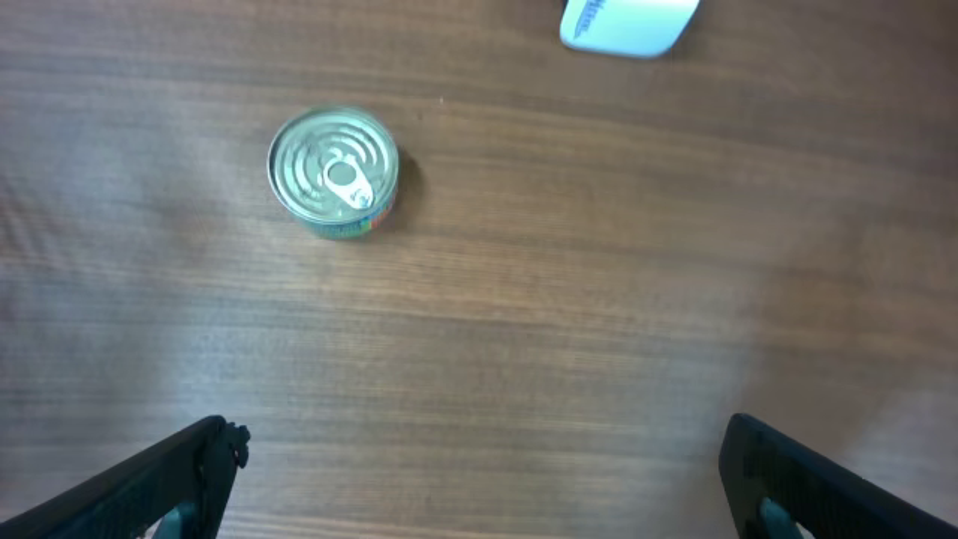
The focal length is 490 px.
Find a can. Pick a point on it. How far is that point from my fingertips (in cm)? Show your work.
Where the fingertips would meet: at (474, 442), depth ~ 9.5 cm
Can: at (334, 151), depth ~ 28.9 cm
Ahead = object depth - fingertip depth = 28.9 - 9.5 = 19.4 cm
Right of the fingertips ~ -8.6 cm
Down from the fingertips ~ -10.5 cm
Total distance = sqrt(ahead**2 + right**2 + down**2) = sqrt(19.4**2 + (-8.6)**2 + (-10.5)**2) = 23.7 cm
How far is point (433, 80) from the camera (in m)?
0.34
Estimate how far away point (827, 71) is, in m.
0.40
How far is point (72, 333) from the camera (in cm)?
27.6
